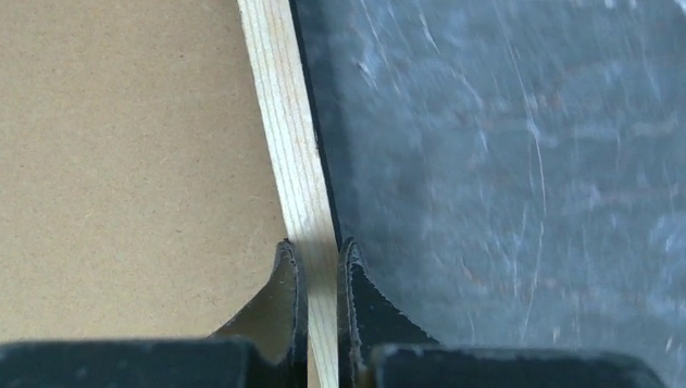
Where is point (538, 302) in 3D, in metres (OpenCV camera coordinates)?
(0.069, 0.038, 0.166)

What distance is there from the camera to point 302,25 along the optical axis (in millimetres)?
152

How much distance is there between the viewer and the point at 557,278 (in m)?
0.164

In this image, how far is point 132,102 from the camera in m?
0.148

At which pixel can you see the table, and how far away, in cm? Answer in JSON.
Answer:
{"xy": [546, 154], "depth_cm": 15.7}

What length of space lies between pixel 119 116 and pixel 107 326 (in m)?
0.074

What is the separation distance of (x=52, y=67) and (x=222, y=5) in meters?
0.058

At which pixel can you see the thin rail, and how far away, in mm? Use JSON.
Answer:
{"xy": [275, 79], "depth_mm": 139}

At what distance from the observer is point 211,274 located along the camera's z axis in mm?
157

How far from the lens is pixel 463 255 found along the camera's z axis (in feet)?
0.537

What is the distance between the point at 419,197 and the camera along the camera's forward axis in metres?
0.161

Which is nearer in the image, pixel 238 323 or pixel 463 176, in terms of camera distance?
pixel 238 323

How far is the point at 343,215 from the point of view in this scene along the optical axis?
0.534 feet

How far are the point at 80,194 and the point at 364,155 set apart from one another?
95 mm

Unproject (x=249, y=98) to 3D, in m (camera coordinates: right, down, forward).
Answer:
(-0.029, -0.030, 0.147)

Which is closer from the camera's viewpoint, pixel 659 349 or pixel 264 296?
pixel 264 296

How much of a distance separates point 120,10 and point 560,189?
0.501 ft

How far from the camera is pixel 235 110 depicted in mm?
148

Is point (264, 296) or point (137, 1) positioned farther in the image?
point (137, 1)
